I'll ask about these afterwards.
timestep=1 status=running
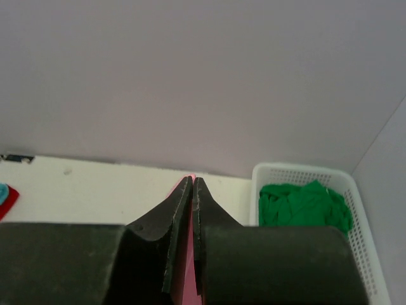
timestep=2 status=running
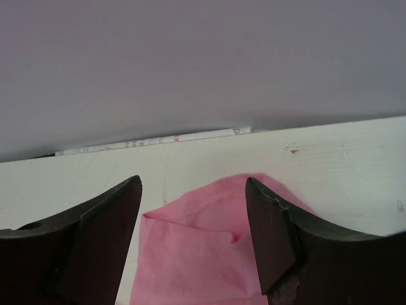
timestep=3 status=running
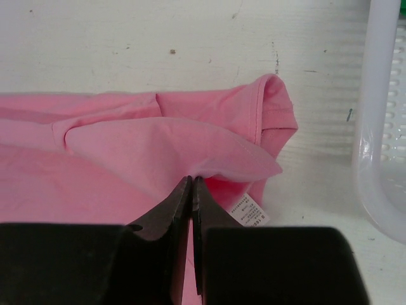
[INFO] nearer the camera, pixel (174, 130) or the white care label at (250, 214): Pixel (174, 130).
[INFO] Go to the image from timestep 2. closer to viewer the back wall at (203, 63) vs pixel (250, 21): Pixel (250, 21).
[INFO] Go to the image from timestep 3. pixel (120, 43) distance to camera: 28.7cm.
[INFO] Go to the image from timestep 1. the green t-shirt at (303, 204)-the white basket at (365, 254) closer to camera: The white basket.
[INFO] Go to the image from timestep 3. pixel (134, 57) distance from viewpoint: 28.3cm.
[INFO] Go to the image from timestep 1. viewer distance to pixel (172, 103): 61.3cm.
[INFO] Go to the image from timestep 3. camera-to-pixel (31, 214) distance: 31.1cm.
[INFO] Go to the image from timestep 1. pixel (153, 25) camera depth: 47.4cm.
